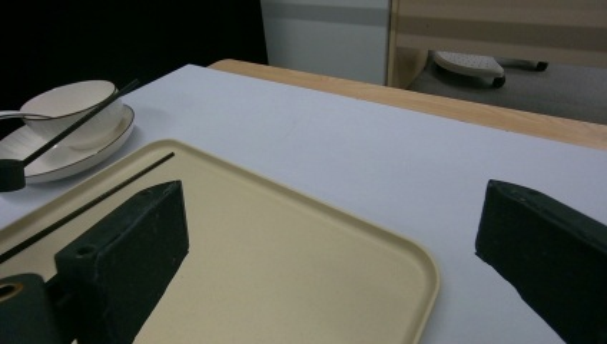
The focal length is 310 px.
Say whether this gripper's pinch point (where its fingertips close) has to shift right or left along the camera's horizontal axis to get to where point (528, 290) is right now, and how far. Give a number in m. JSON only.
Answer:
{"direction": "right", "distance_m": 0.046}

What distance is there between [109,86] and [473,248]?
1.551 ft

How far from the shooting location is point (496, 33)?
1128mm

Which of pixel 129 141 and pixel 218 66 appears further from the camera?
pixel 218 66

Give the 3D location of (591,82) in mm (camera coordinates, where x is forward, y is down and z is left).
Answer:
(1496, -431, -1397)

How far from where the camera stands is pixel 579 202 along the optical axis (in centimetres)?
27.6

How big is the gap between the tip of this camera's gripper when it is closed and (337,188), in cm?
21.0

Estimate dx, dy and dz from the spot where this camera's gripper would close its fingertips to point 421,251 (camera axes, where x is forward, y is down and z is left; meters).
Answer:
(0.128, 0.055, -0.083)

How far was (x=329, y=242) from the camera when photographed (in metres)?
0.267

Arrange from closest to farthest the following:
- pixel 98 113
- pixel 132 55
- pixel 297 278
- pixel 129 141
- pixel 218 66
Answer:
pixel 297 278
pixel 98 113
pixel 129 141
pixel 218 66
pixel 132 55

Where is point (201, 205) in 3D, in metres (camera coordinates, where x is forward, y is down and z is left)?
(0.319, 0.035, 0.104)

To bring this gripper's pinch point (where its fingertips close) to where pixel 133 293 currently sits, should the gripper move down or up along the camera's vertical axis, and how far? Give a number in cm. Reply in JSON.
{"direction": "down", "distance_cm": 2.0}

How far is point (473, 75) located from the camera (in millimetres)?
1619

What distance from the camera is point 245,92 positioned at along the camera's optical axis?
524 millimetres

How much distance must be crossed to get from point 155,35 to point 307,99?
93.5 cm

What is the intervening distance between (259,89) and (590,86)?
68.29 inches

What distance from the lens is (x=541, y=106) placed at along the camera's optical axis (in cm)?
138.0

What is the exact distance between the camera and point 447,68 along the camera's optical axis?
1.696m

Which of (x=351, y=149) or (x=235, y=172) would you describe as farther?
(x=351, y=149)

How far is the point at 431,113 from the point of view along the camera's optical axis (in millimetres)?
445

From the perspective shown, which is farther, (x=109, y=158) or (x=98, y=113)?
(x=109, y=158)

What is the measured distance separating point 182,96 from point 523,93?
1.593m

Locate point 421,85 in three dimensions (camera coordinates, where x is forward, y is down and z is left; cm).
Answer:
(166.8, -46.4, -63.7)

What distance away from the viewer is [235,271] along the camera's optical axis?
0.837 feet

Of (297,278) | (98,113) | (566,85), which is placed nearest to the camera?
(297,278)

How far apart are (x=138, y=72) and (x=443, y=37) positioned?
1.178 metres

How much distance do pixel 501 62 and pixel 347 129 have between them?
1.801 meters
